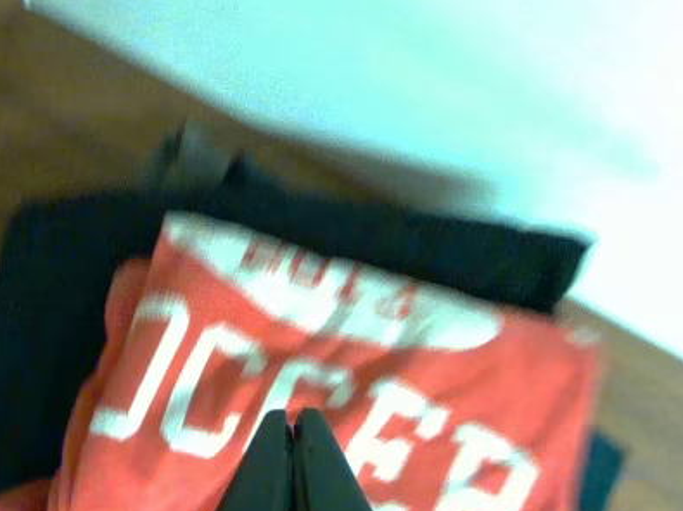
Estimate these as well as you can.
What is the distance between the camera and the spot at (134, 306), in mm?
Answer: Roughly 200 mm from the viewpoint.
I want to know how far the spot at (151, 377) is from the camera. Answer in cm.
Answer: I'd say 18.3 cm.
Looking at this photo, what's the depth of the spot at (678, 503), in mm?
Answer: I'd say 377 mm.
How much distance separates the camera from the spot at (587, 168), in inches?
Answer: Close to 13.5 in.
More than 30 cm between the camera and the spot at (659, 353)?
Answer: yes
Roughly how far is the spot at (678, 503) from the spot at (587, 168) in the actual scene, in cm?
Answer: They're about 22.4 cm apart.
